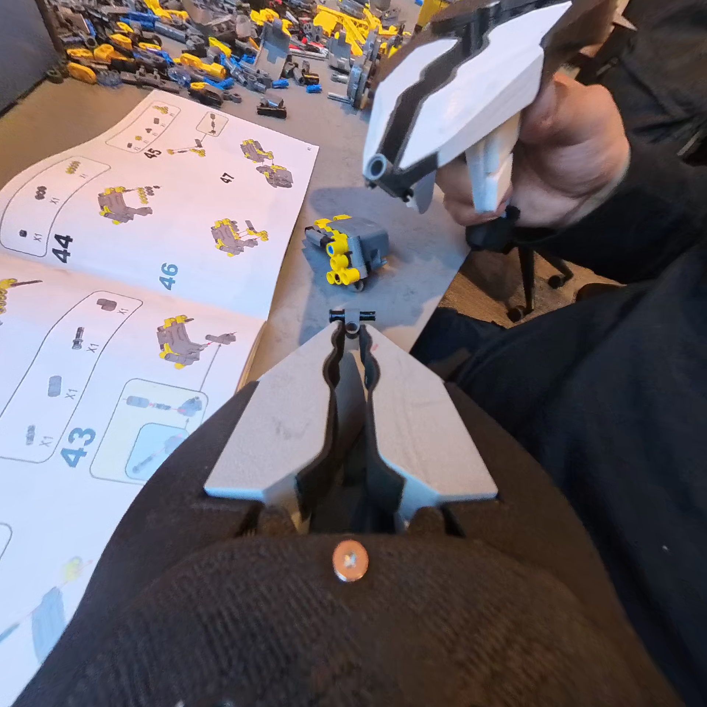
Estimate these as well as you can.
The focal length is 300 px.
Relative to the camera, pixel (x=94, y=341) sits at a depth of 11.2 centimeters.
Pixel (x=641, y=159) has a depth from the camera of 19.5 centimeters.
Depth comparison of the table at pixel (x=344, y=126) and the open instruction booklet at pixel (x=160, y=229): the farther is the table.
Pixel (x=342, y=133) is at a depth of 27.1 centimeters.
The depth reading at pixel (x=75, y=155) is 16.3 centimeters.
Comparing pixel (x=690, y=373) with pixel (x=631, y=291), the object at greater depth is pixel (x=631, y=291).
